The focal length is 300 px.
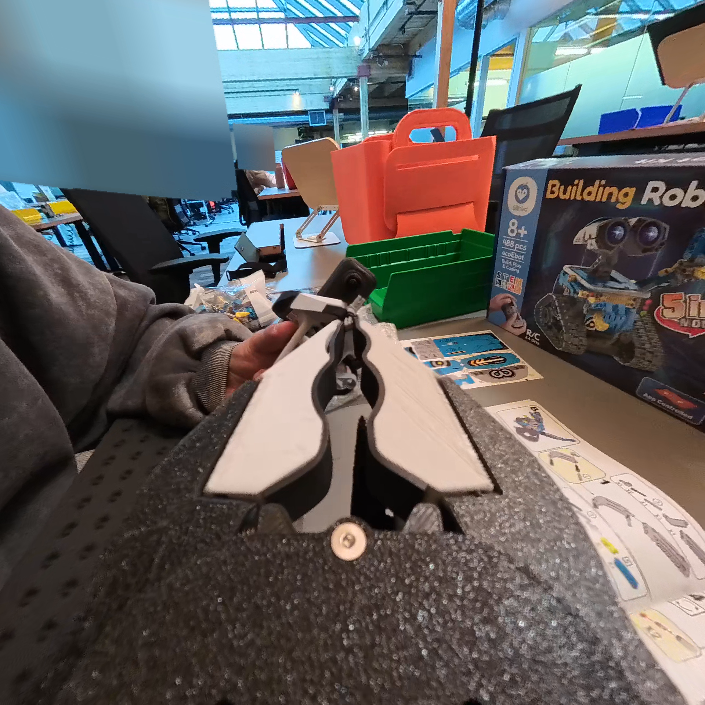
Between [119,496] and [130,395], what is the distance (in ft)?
0.383

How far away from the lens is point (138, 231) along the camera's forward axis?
1096mm

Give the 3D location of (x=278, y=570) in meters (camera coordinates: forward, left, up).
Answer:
(0.048, 0.012, -0.035)

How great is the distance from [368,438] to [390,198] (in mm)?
631

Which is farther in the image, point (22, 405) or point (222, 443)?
point (22, 405)

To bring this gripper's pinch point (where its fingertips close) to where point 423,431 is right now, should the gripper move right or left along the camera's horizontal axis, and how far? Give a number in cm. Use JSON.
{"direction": "right", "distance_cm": 1.9}

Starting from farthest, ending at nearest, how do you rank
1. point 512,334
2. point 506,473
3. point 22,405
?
point 512,334
point 22,405
point 506,473

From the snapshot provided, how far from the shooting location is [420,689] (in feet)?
0.122

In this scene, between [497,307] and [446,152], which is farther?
[446,152]

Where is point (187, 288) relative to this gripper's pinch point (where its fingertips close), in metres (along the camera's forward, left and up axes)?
(0.851, 0.558, 0.203)

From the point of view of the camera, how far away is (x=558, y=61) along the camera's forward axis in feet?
13.767

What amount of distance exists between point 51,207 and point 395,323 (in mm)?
3907

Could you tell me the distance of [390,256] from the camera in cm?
63.0

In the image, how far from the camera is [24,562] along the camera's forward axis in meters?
0.205

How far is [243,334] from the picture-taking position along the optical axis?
0.341 meters

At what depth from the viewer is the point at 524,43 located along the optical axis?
427.7cm

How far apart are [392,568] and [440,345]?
0.423 metres

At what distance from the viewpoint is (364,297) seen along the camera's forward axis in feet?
1.028

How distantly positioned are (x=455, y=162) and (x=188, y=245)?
464.5 centimetres

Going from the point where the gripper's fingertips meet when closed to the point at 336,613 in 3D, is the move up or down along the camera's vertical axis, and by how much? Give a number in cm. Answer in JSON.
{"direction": "down", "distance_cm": 5.3}

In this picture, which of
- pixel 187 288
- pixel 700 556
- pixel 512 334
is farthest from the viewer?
pixel 187 288

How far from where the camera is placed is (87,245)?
323.1cm

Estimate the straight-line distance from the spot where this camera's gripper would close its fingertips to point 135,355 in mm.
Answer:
329

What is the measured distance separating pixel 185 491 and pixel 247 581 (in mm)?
26

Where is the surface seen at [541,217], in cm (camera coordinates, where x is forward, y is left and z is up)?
(35.9, -22.9, 16.3)

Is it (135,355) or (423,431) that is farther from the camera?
(135,355)

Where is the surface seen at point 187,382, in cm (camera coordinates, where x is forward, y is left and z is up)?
(30.0, 16.7, -3.1)
